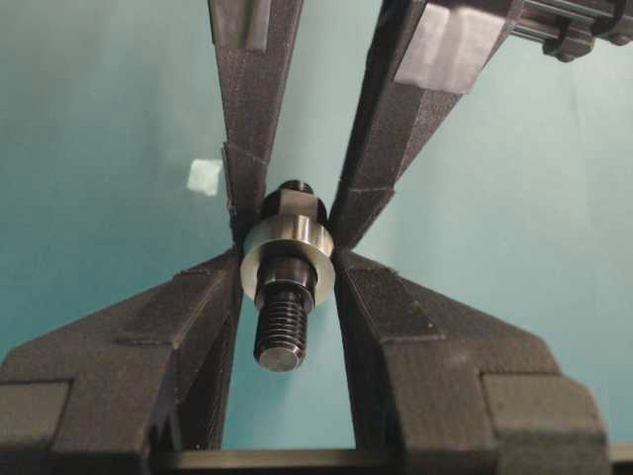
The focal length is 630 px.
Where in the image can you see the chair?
This image doesn't seem to have a chair in it.

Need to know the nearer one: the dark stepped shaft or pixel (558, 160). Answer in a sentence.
Pretty sure it's the dark stepped shaft.

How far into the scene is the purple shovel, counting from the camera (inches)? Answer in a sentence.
I can't answer that: there isn't a purple shovel in the photo.

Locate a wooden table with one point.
No wooden table in view, so I can't say.

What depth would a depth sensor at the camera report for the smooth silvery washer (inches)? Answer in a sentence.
I'd estimate 6.0 inches.

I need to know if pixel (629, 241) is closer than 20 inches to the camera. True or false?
True

